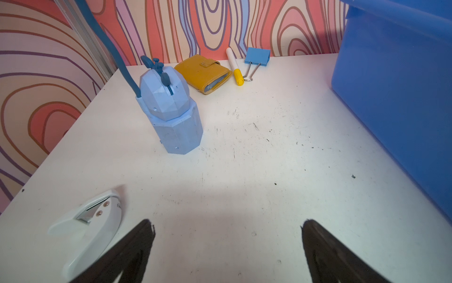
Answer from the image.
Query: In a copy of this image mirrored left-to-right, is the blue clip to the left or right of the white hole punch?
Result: left
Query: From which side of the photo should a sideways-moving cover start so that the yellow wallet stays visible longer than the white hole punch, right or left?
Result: left
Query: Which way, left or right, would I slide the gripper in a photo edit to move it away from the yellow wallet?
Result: right
